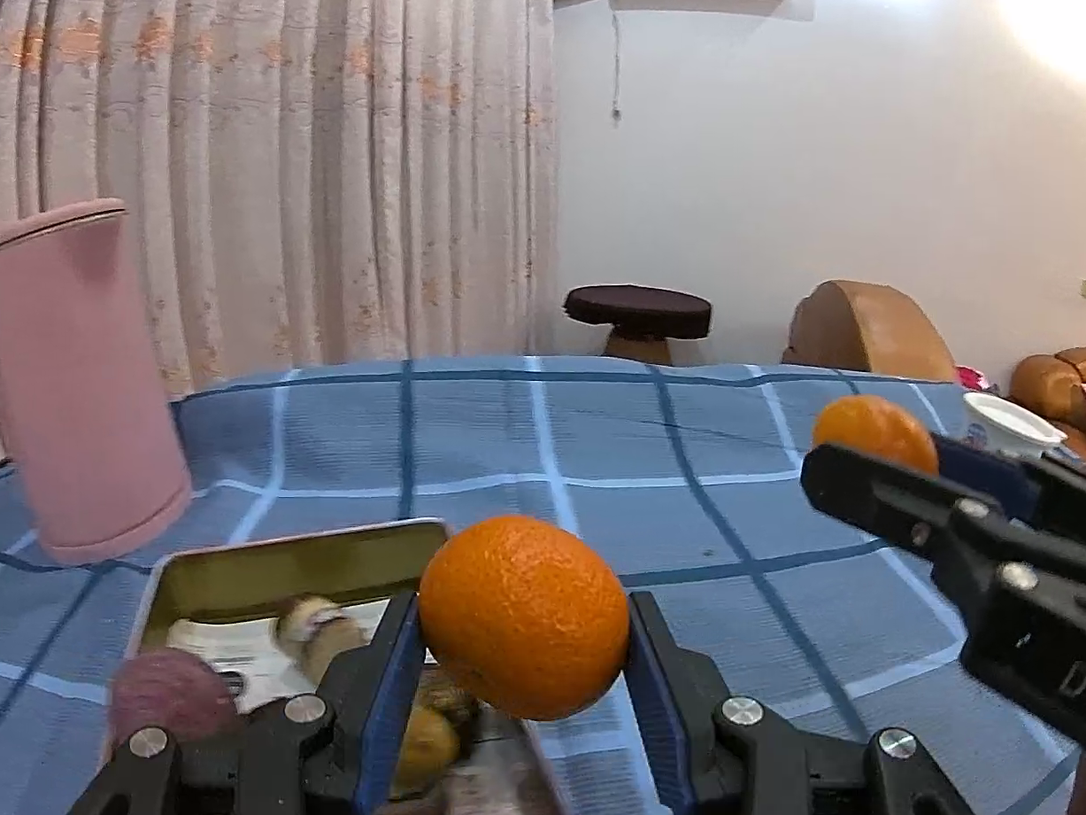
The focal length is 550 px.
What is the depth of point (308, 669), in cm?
20.6
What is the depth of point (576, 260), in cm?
253.3
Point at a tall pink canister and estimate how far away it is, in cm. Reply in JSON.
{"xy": [67, 348], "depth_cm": 23.7}
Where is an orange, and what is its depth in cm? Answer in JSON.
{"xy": [524, 616], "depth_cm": 9.7}
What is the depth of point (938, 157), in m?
1.64
